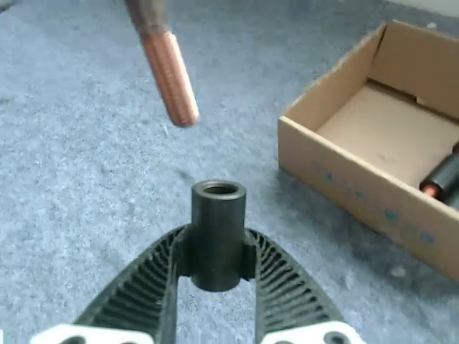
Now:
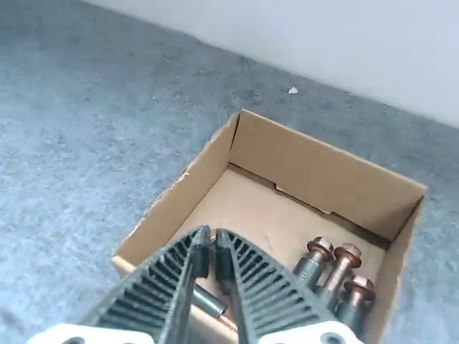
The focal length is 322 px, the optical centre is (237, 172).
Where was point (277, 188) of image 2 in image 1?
[418, 101]
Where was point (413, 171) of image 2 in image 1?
out of view
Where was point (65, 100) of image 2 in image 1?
[216, 33]
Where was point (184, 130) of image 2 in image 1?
[321, 56]
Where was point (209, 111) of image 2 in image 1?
[344, 41]
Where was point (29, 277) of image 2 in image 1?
[196, 150]
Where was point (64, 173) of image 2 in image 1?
[219, 83]
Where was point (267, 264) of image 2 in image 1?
on the gripper
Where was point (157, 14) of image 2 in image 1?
out of view
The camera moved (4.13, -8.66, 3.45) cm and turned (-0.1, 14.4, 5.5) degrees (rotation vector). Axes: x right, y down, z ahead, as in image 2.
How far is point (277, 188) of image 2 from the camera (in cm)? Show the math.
Same point in image 1: (418, 101)
Lens distortion: small
Corrected for the turn = (418, 101) rotated by (0.1, -14.4, -5.5) degrees = (316, 95)
Disparity in y = 95 - 188 = -93 px
Pixels from centre = 95 - 172 = -77 px
Depth = (focal length × move down - pixels from centre × move ahead) / disparity = (322 × (-8.66) - (-77) × 3.45) / (-93) = (-2788.52 - (-265.65)) / (-93) = -2522.87 / (-93) = 27.1 cm
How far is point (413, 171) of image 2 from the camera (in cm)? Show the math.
Same point in image 1: out of view, so can't triangulate
Estimated depth ≈ 30.2 cm
